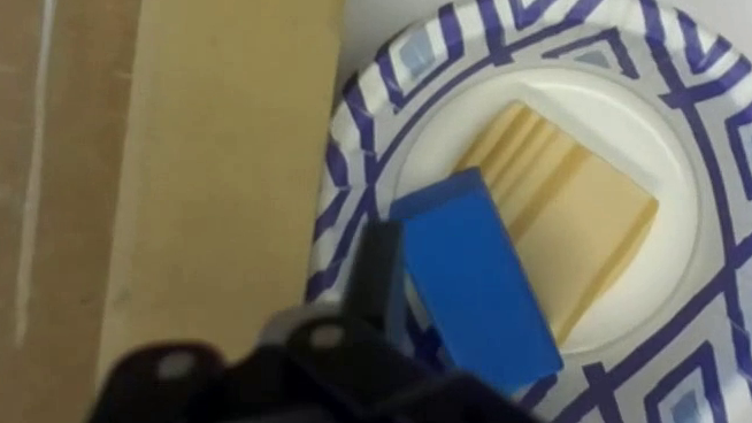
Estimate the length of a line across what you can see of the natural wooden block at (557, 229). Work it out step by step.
True size ≈ 6.5 cm
Edges: (467, 152), (616, 279)
Size in pixels = √((616 - 467)² + (279 - 152)²) = 196 px
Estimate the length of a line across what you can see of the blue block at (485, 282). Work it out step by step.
True size ≈ 3.1 cm
Edges: (426, 309), (521, 267)
Size in pixels = √((521 - 426)² + (309 - 267)²) = 104 px
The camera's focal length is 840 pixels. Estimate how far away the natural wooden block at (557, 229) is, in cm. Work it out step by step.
Depth = focal length × true size / size in pixels = 840 × 6.5 / 196 = 27.9 cm
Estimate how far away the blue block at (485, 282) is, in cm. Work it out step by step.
Depth = focal length × true size / size in pixels = 840 × 3.1 / 104 = 25.0 cm
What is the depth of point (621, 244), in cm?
27.8
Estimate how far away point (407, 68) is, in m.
0.24
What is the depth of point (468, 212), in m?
0.25
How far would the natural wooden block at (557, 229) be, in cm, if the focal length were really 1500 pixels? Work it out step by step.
Depth = focal length × true size / size in pixels = 1500 × 6.5 / 196 = 49.7 cm
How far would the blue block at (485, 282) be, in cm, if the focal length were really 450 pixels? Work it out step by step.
Depth = focal length × true size / size in pixels = 450 × 3.1 / 104 = 13.4 cm
